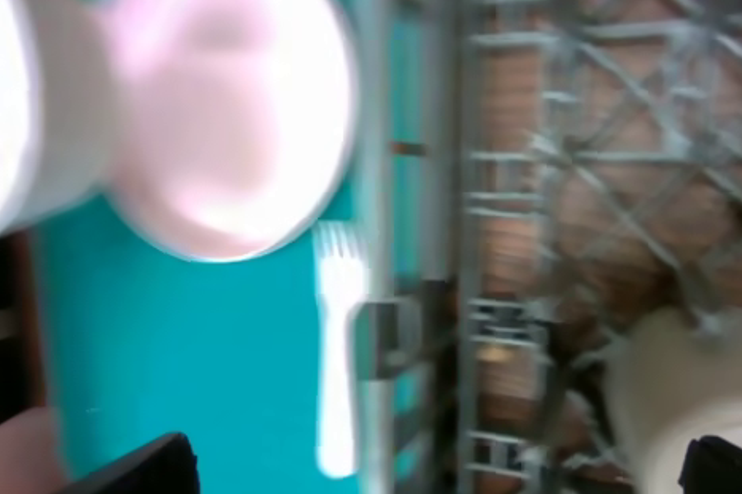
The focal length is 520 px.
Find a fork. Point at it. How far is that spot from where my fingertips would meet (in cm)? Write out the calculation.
Where the fingertips would meet: pixel (439, 461), depth ≈ 9.5 cm
Fork: pixel (343, 277), depth ≈ 29.3 cm
Ahead = object depth − fingertip depth = 29.3 − 9.5 = 19.8 cm
Right of the fingertips ≈ -5.4 cm
Down from the fingertips ≈ -3.2 cm
Total distance = √(ahead² + right² + down²) = √(19.8² + (-5.4)² + (-3.2)²) = 20.8 cm
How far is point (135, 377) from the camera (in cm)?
37.8
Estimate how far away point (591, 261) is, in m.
0.249
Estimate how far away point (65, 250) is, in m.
0.375
